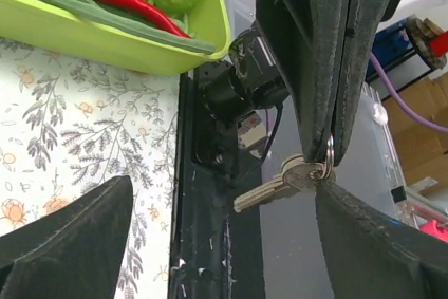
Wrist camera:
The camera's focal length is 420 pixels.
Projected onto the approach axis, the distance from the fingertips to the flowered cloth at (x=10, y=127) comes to 15.7 cm.
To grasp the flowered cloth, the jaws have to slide left.
